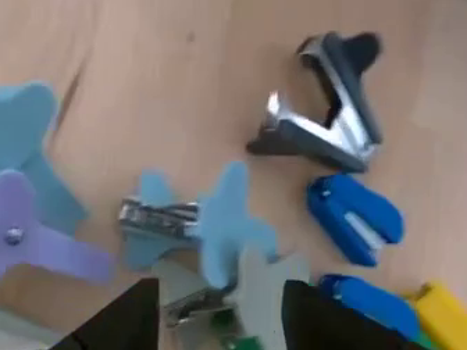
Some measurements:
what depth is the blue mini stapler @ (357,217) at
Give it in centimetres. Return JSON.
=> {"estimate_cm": 17.4}
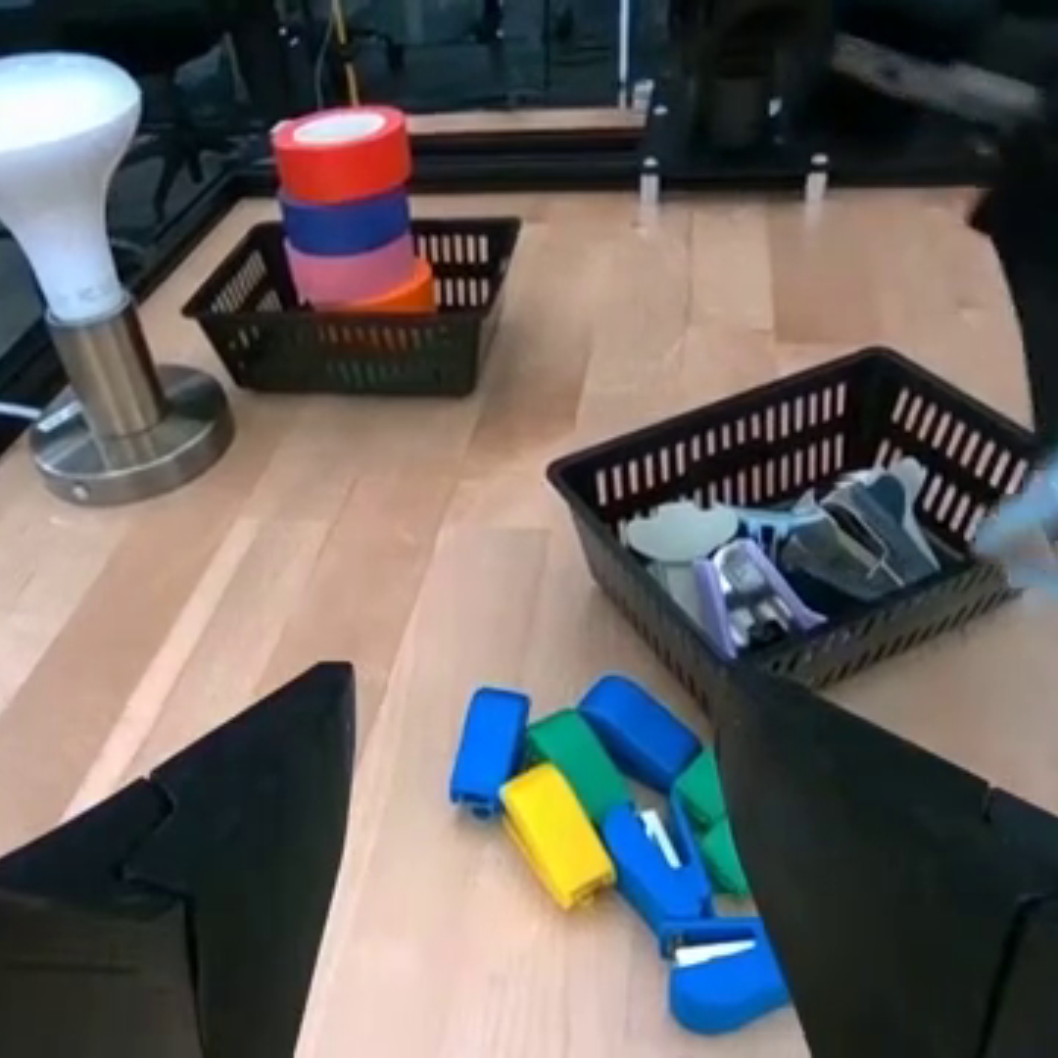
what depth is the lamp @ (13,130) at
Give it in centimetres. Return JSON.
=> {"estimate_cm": 35.4}
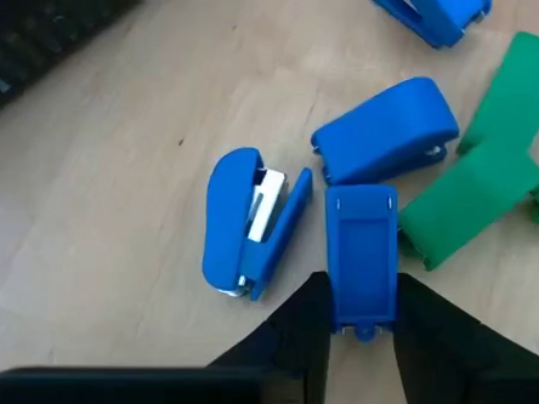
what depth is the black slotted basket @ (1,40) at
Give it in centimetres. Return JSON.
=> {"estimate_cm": 11.9}
